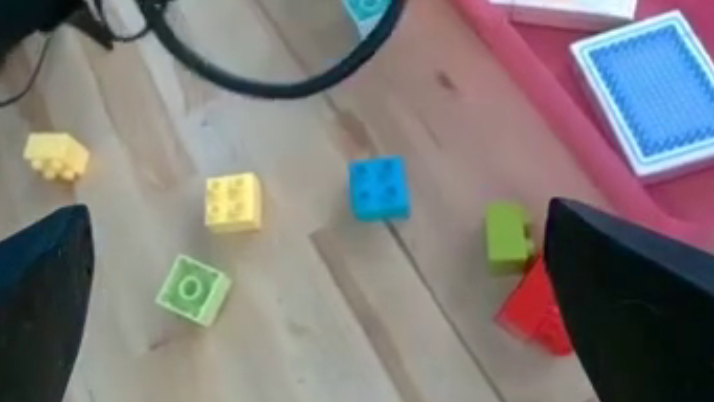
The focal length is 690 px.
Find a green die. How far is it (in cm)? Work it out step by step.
Position in the image: (193, 294)
Endpoints: (182, 315), (206, 266)
Span in pixels = sqrt((206 - 182)^2 + (315 - 266)^2) = 55 px
Physical span: about 3.2 cm
Depth = focal length * physical span / span in pixels = 690 * 3.2 / 55 = 40.1 cm
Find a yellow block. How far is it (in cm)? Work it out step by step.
Position in the image: (229, 191)
Endpoints: (233, 176), (233, 231)
Span in pixels = 231 - 176 = 55 px
Physical span: about 3.4 cm
Depth = focal length * physical span / span in pixels = 690 * 3.4 / 55 = 42.7 cm
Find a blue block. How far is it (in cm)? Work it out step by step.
Position in the image: (380, 185)
Endpoints: (380, 158), (380, 218)
Span in pixels = 218 - 158 = 60 px
Physical span: about 3.6 cm
Depth = focal length * physical span / span in pixels = 690 * 3.6 / 60 = 41.4 cm
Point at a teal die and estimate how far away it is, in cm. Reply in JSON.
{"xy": [365, 1], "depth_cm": 47.6}
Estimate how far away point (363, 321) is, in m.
0.393
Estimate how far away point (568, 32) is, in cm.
43.7
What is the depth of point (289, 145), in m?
0.461
